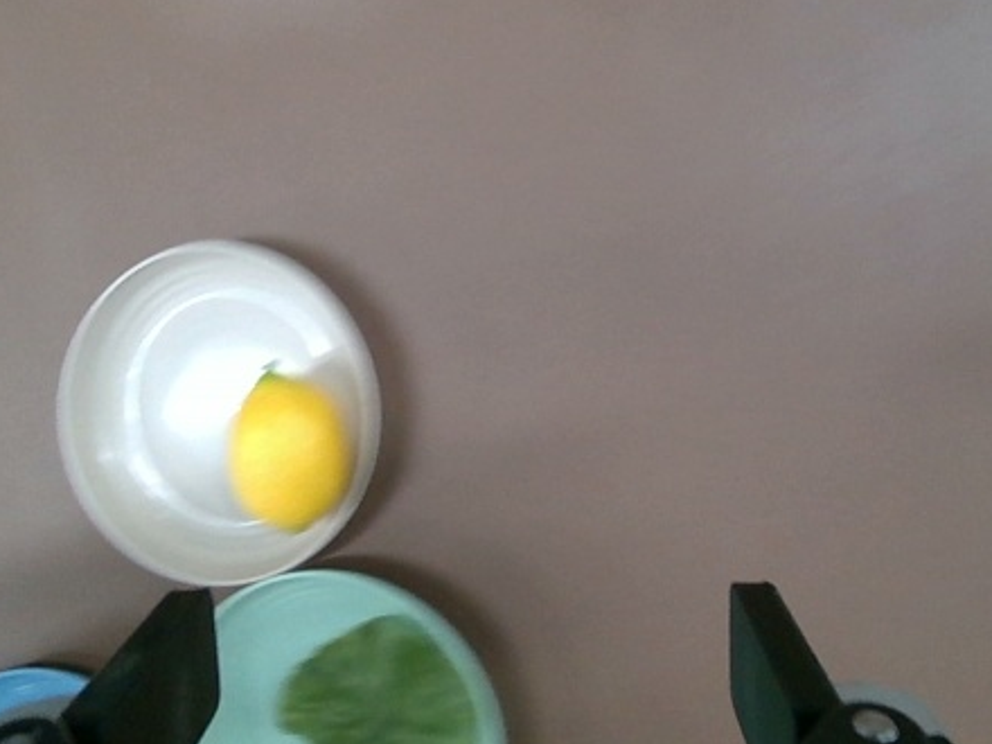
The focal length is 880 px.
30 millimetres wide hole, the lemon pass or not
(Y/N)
N.
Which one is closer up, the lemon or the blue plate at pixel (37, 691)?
The lemon.
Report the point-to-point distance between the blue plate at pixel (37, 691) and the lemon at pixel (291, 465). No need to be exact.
254 millimetres.
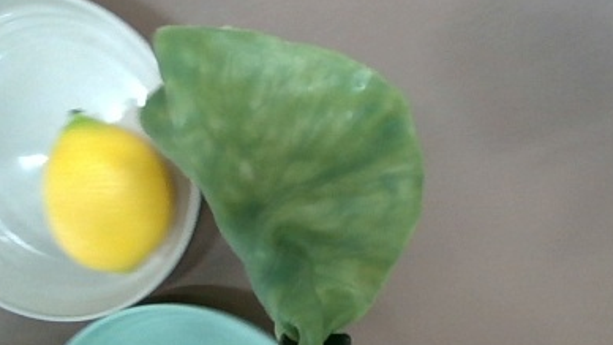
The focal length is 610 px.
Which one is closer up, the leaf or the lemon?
The leaf.
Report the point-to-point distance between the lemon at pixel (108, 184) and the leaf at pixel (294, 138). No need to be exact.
184 millimetres.
